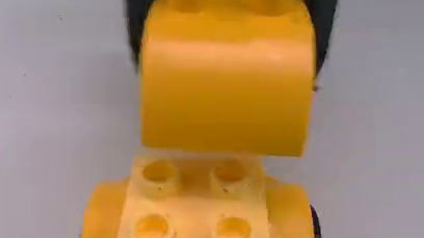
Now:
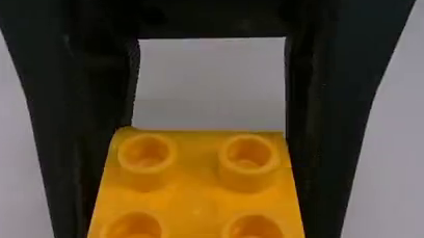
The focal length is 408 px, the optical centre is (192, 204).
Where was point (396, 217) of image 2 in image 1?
[380, 194]
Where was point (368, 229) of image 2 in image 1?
[353, 205]
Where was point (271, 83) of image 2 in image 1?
hidden
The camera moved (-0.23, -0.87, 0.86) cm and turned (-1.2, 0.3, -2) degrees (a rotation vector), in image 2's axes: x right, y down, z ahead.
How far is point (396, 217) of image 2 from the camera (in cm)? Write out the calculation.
Same point in image 1: (380, 194)
Lens distortion: small
Without the rotation = (380, 194) rotated by (1.2, -0.3, 2) degrees = (378, 192)
Parallax in y = 192 - 217 = -25 px
Pixels from centre = 192 - 204 = -12 px
Depth = (focal length * move down - pixels from centre * move ahead) / parallax = (408 * (-0.87) - (-12) * 0.86) / (-25) = (-354.96 - (-10.32)) / (-25) = -344.64 / (-25) = 13.8 cm
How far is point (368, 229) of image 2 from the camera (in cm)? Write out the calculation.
Same point in image 1: (353, 205)
Lens distortion: small
Without the rotation = (353, 205) rotated by (1.2, -0.3, 2) degrees = (351, 202)
Parallax in y = 202 - 229 = -27 px
Pixels from centre = 202 - 204 = -2 px
Depth = (focal length * move down - pixels from centre * move ahead) / parallax = (408 * (-0.87) - (-2) * 0.86) / (-27) = (-354.96 - (-1.72)) / (-27) = -353.24 / (-27) = 13.1 cm
